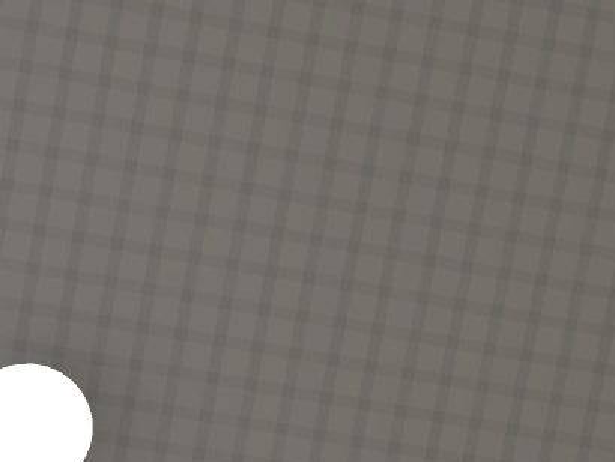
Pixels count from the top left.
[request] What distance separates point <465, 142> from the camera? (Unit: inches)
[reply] 9.1
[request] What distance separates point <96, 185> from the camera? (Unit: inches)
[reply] 8.9
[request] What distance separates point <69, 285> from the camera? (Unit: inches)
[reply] 8.9
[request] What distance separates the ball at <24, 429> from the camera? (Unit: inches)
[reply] 7.8
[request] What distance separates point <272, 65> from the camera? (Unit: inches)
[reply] 8.9
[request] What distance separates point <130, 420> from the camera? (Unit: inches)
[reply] 8.9
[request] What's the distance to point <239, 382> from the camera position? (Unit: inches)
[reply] 9.0
